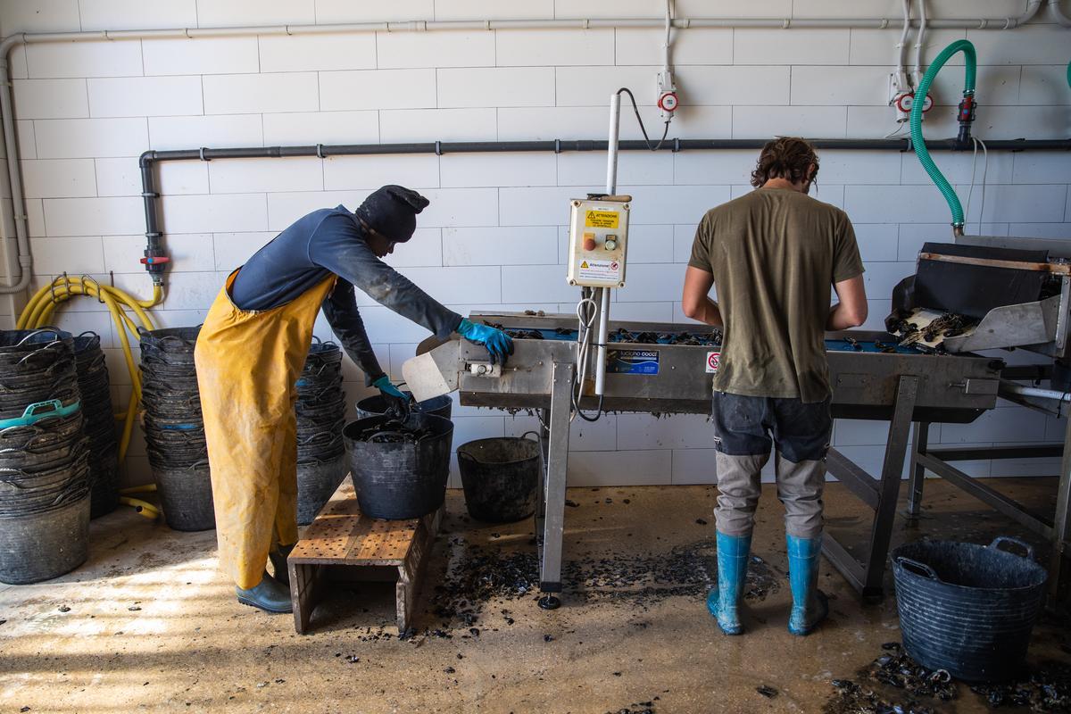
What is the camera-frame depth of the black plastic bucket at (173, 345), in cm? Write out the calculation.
Opposite edges: (139, 347), (194, 347)
Physical size parallel to the image plane ≈ 24.7 cm
Size in pixels = 194 - 139 = 55 px
Focal length ≈ 730 px
Distance from the camera = focal length · physical size / size in pixels = 730 · 24.7 / 55 = 327.8 cm
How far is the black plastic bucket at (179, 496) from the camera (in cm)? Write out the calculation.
Opposite edges: (181, 467), (189, 532)
Physical size parallel to the image plane ≈ 30.3 cm
Size in pixels = √((189 - 181)² + (532 - 467)²) = 65 px
Distance from the camera = focal length · physical size / size in pixels = 730 · 30.3 / 65 = 340.3 cm
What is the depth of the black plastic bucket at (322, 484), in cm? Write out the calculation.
Opposite edges: (344, 451), (299, 525)
Physical size parallel to the image plane ≈ 41.4 cm
Size in pixels = √((344 - 299)² + (525 - 451)²) = 87 px
Distance from the camera = focal length · physical size / size in pixels = 730 · 41.4 / 87 = 347.4 cm
